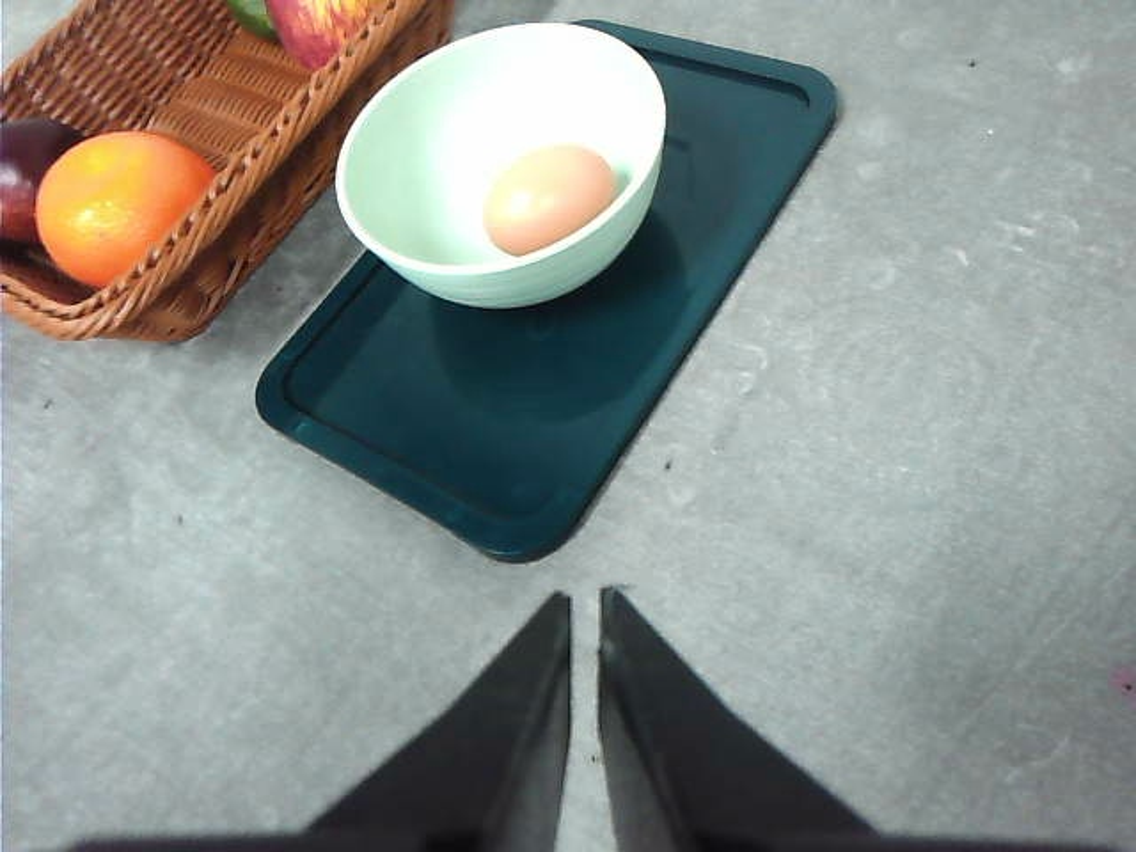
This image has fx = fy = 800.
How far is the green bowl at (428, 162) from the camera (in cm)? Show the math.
True size ≈ 12.8 cm
Opposite edges: (338, 165), (661, 165)
Apparent size = 661 - 338 = 323 px
Depth = focal length × true size / apparent size = 800 × 12.8 / 323 = 31.7 cm
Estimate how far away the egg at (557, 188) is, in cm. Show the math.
True size ≈ 5.6 cm
Opposite edges: (489, 234), (602, 158)
Apparent size = √((602 - 489)² + (234 - 158)²) = 136 px
Depth = focal length × true size / apparent size = 800 × 5.6 / 136 = 32.9 cm
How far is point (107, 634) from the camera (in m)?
0.318
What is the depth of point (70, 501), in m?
0.353
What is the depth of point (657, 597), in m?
0.282
